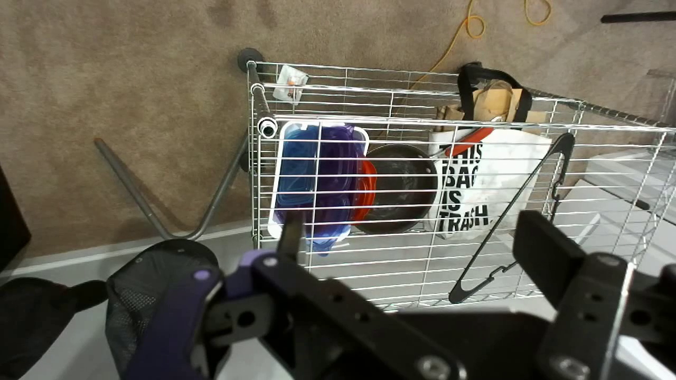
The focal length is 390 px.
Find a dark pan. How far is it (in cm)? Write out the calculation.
Location: (400, 167)
Edges: (391, 232), (406, 144)
Apparent size = √((406 − 391)² + (232 − 144)²) = 89 px
Actual size ≈ 21.7 cm
Depth = focal length × actual size ÷ apparent size = 390 × 21.7 ÷ 89 = 95.1 cm
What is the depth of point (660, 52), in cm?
186.0
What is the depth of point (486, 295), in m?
0.84
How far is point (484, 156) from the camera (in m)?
1.00
